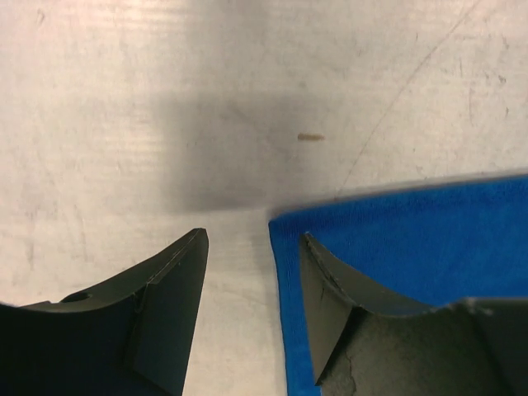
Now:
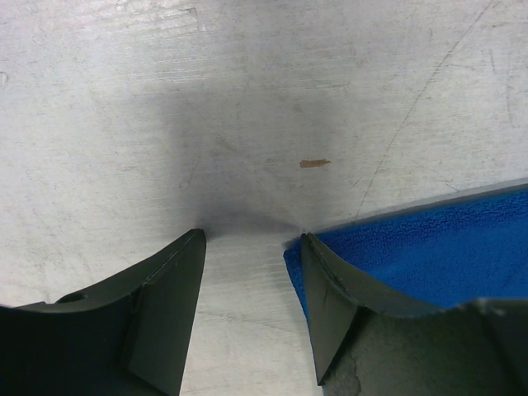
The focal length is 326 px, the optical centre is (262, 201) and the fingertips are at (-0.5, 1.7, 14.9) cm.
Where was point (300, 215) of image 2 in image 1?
[290, 187]
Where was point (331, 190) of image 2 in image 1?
[321, 165]
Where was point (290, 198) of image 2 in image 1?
[284, 169]
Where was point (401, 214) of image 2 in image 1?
[376, 195]
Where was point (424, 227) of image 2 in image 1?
[391, 208]
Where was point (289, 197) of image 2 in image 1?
[283, 169]
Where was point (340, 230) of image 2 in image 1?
[323, 206]
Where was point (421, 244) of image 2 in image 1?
[388, 224]
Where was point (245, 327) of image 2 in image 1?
[224, 298]
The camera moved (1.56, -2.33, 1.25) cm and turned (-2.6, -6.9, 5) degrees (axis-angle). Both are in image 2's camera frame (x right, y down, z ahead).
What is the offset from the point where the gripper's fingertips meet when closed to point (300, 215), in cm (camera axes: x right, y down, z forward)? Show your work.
Same point in image 1: (290, 187)
Lens distortion: small
Without the rotation = (290, 187) rotated by (2.6, 6.9, -5) degrees = (328, 168)
Shift in y = 168 - 215 = -47 px
Pixels from centre = 168 - 201 = -33 px
Depth = (focal length * move down - pixels from centre * move ahead) / shift = (326 * (-2.33) - (-33) * 1.25) / (-47) = (-759.58 - (-41.25)) / (-47) = -718.33 / (-47) = 15.3 cm
Right of the camera = (x - centre x) * depth / focal length = (300 - 262) * 15.3 / 326 = 1.8 cm
Down from the camera = (y - centre y) * depth / focal length = (215 - 201) * 15.3 / 326 = 0.7 cm
Offset = (right, down, depth) - fingertips = (1.8, 0.7, 15.3) - (-0.5, 1.7, 14.9) = (2.3, -1.0, 0.4) cm
Between the fingers? maybe
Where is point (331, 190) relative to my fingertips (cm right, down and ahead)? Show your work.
Same point in image 1: (321, 165)
Lens distortion: small
Without the rotation = (321, 165) rotated by (2.6, 6.9, -5) degrees = (359, 142)
Shift in y = 142 - 190 = -48 px
Pixels from centre = 142 - 201 = -59 px
Depth = (focal length * move down - pixels from centre * move ahead) / shift = (326 * (-2.33) - (-59) * 1.25) / (-48) = (-759.58 - (-73.75)) / (-48) = -685.83 / (-48) = 14.3 cm
Right of the camera = (x - centre x) * depth / focal length = (331 - 262) * 14.3 / 326 = 3.0 cm
Down from the camera = (y - centre y) * depth / focal length = (190 - 201) * 14.3 / 326 = -0.5 cm
Offset = (right, down, depth) - fingertips = (3.0, -0.5, 14.3) - (-0.5, 1.7, 14.9) = (3.5, -2.2, -0.6) cm
Between the fingers? no
